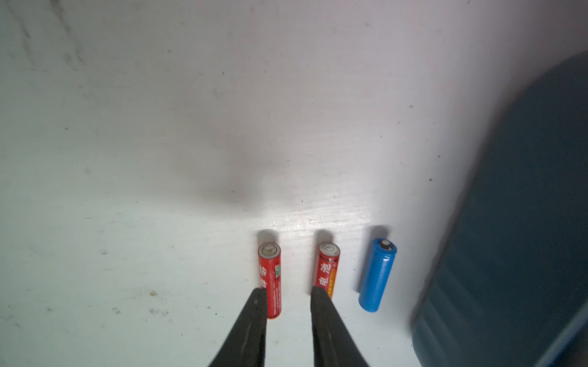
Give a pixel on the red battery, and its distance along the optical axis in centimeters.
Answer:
(269, 279), 11.8 centimeters

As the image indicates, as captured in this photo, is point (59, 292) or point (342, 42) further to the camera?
point (59, 292)

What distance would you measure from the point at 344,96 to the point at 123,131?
103 millimetres

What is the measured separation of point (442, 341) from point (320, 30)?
7.16 inches

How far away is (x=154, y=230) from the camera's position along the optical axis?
11.3 cm

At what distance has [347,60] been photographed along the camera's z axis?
0.09 m

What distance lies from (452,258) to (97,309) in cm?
22.4

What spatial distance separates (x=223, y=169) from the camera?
4.11 inches

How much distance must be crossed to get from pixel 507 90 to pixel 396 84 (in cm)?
6.0

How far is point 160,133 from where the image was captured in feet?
0.31

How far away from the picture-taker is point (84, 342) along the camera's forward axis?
0.455 ft

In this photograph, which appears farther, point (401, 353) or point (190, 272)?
point (401, 353)

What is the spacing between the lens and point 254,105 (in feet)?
0.31

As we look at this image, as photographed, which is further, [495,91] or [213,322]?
[213,322]

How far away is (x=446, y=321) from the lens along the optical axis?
0.13 metres

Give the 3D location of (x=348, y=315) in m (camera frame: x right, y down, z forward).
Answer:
(0.043, 0.096, 0.157)

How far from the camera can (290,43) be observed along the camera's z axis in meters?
0.09

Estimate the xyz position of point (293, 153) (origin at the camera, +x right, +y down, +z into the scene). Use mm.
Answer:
(1, -13, 104)
